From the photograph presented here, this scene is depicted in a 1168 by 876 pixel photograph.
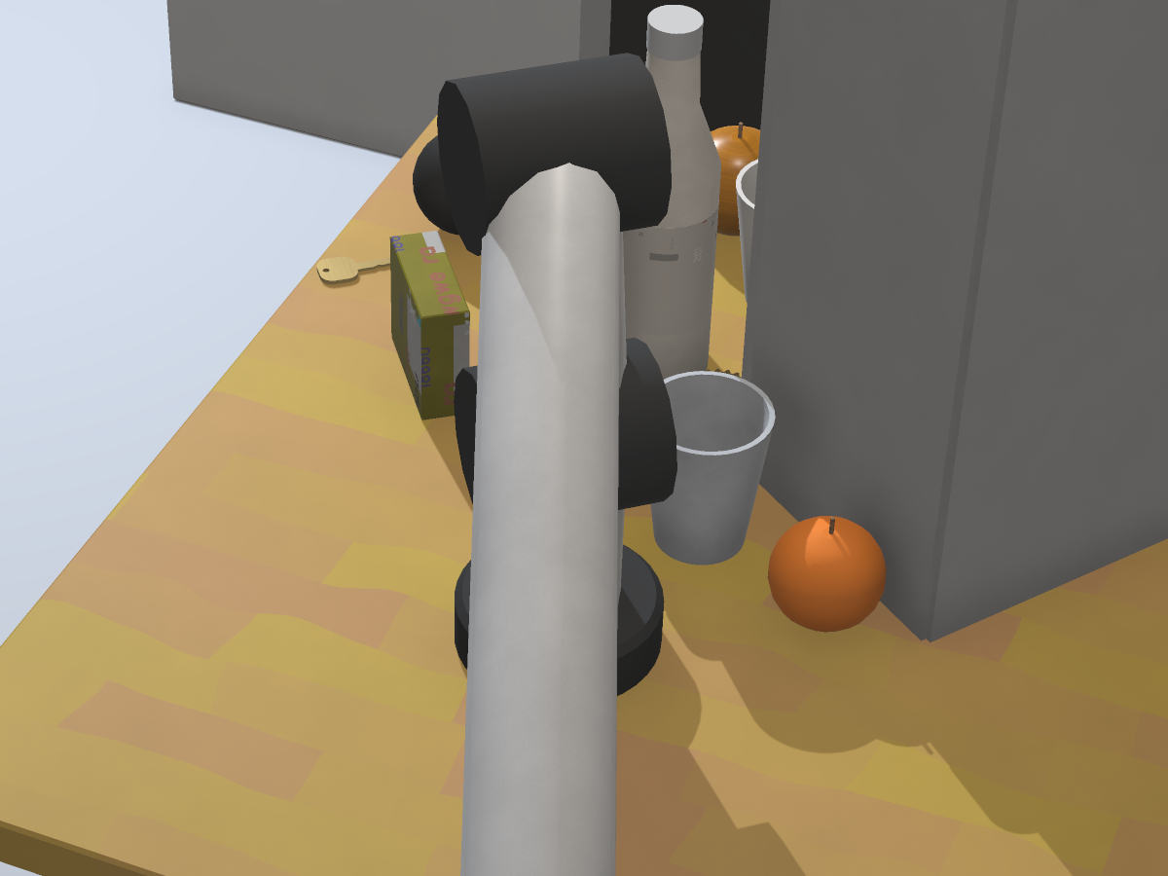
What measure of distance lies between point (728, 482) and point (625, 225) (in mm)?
215

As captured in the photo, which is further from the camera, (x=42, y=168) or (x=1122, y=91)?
(x=42, y=168)

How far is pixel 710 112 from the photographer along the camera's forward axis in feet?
7.58

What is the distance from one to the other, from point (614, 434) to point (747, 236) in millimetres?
461

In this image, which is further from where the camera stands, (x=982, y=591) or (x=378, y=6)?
(x=378, y=6)

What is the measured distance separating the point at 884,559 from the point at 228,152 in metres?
2.08

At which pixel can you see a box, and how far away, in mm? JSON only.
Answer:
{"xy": [428, 321], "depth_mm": 1675}

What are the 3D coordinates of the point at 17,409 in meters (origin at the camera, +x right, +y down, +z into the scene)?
(-0.594, -0.030, 3.165)

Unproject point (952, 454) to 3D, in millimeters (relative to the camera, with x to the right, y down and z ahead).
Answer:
(184, 8, 1509)

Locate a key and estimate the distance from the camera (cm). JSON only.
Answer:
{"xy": [346, 269], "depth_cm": 182.5}

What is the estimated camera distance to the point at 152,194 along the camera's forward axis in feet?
11.41

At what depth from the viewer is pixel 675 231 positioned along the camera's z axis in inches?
65.96

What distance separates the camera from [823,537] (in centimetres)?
156.3

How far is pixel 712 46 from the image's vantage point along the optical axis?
2274 millimetres

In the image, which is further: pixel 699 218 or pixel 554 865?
pixel 699 218

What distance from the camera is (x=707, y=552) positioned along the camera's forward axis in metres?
1.62

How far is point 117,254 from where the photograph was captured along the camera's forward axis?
338.4 centimetres

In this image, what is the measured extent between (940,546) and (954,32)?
0.29 metres

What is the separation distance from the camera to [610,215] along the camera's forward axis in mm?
1384
